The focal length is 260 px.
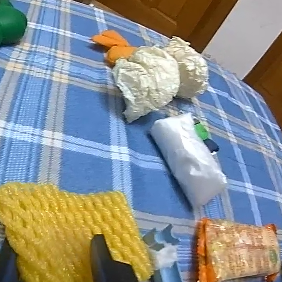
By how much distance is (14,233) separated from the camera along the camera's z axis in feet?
0.31

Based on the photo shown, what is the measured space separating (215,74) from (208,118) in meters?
0.15

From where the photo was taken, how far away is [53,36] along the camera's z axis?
0.24 metres

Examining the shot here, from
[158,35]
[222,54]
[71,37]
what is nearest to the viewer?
[71,37]

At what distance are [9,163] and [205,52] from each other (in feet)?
5.98

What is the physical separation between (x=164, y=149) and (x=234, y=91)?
0.26m

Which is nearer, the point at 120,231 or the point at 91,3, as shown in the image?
the point at 120,231

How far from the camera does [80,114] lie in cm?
18.8

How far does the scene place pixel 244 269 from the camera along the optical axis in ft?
0.53

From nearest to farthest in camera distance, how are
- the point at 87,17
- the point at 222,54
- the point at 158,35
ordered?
the point at 87,17, the point at 158,35, the point at 222,54

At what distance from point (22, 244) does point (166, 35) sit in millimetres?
2064

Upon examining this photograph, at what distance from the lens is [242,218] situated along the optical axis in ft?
0.72

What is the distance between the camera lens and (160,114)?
0.792 feet

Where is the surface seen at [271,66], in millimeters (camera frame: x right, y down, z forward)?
(1096, -608, 1892)

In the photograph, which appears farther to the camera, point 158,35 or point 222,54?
point 222,54

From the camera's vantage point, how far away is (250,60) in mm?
1705

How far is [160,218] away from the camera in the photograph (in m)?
0.17

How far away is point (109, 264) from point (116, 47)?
208 millimetres

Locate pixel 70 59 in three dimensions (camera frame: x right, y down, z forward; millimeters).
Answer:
(-61, -76, 228)

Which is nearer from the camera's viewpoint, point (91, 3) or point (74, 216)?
point (74, 216)

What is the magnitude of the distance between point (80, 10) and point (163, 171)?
24.9cm

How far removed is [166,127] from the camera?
0.20 m

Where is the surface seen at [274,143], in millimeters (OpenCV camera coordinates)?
(216, -3, 378)
